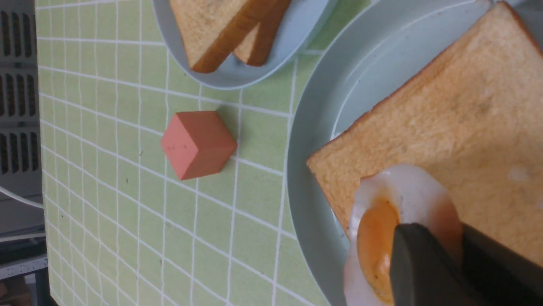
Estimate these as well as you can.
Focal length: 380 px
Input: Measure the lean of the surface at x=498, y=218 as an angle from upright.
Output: 84°
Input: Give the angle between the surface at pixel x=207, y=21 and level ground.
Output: 0°
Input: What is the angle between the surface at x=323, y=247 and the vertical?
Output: 32°
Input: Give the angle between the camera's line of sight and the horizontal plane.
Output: 46°
